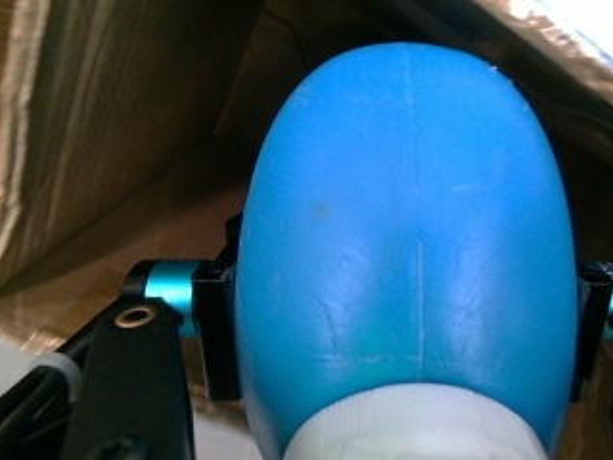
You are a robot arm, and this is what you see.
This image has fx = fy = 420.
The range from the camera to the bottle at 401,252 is 0.064m.
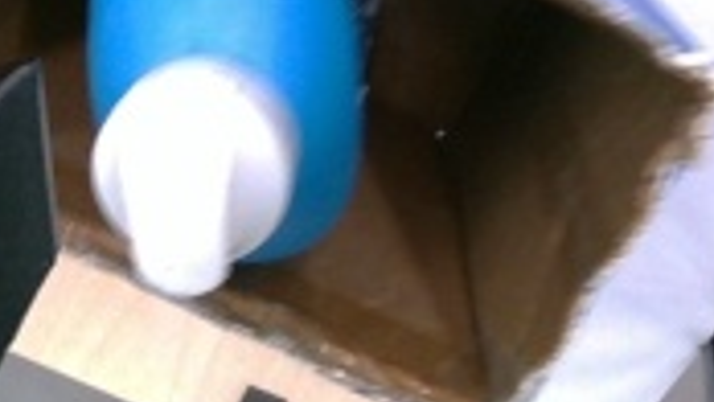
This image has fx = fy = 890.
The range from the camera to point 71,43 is 0.262m.
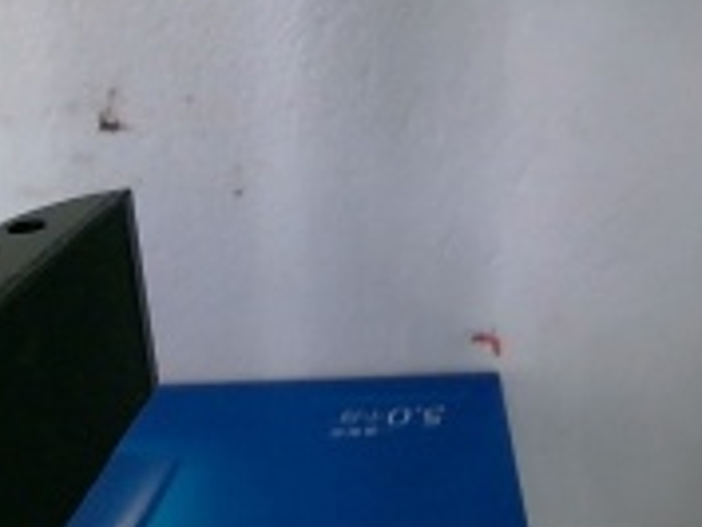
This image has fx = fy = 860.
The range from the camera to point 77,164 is 0.275m.
